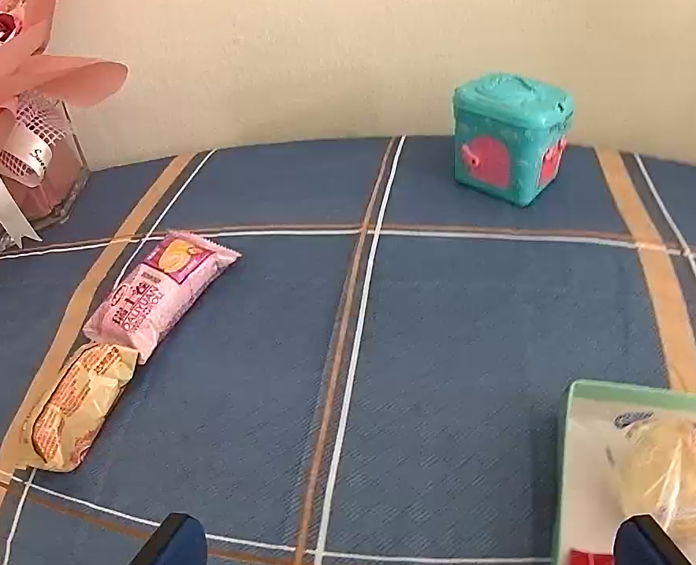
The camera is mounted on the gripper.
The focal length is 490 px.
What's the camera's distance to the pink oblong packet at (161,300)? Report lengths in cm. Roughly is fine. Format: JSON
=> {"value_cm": 30}
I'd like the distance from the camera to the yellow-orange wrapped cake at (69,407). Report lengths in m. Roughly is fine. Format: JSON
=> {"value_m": 0.24}
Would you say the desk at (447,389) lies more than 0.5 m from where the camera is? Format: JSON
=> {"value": false}
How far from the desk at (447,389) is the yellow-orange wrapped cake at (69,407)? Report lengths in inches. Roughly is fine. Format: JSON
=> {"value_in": 9}
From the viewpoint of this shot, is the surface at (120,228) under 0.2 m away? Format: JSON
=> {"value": false}
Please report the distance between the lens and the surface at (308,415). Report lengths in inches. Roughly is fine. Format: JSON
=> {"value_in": 10}
